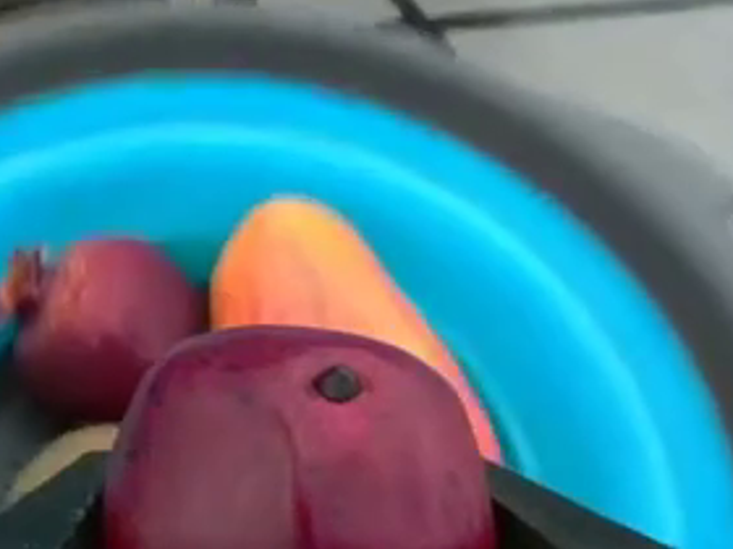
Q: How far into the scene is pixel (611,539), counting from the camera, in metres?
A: 0.082
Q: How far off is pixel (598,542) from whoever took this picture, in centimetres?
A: 8.1
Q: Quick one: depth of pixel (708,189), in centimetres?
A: 21.0
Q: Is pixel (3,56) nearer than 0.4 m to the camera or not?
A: yes
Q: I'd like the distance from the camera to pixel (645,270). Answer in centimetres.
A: 19.7
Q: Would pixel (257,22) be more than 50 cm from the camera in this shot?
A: no
